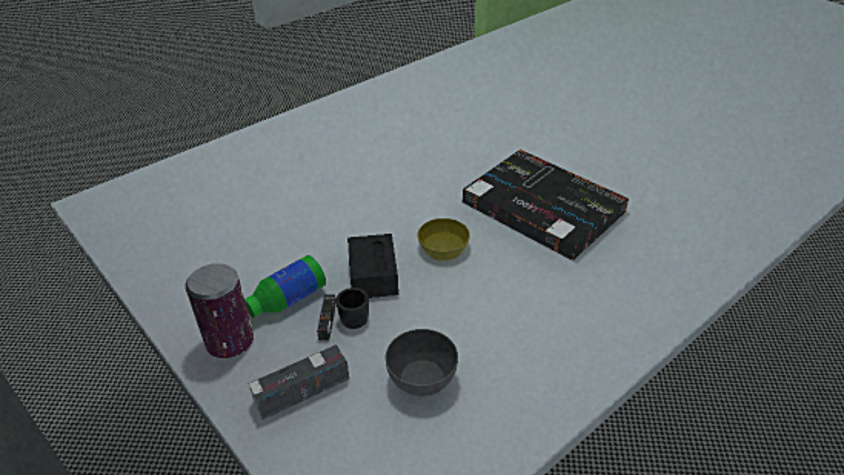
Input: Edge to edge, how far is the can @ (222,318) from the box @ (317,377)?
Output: 79 mm
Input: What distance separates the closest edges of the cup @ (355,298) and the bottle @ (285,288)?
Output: 47 mm
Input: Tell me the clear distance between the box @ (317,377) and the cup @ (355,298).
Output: 59 mm
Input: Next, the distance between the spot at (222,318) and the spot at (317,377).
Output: 145 mm
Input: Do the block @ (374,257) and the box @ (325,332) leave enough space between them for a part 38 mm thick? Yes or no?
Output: No
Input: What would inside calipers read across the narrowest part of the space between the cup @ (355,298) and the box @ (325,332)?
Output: 8 mm
